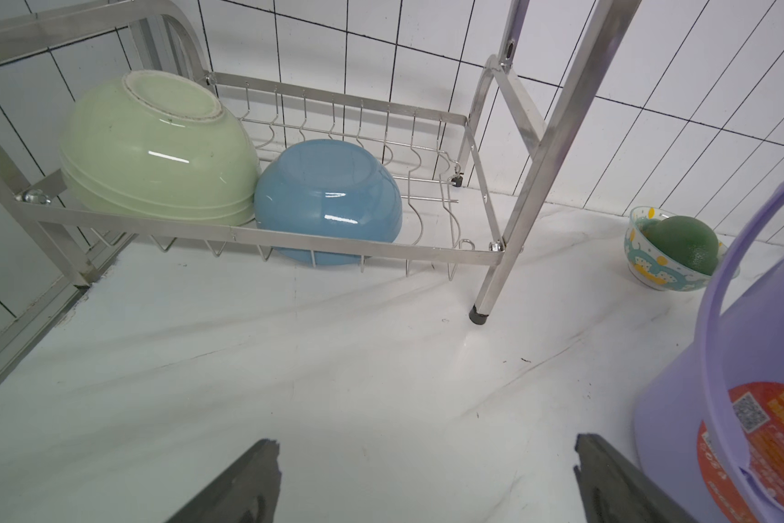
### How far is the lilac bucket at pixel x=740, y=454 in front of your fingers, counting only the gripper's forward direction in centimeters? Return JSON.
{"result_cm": 2.5}

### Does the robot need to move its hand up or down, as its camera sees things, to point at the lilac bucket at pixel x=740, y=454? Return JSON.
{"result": "down"}

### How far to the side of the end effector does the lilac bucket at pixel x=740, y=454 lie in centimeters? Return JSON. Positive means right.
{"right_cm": 14.4}

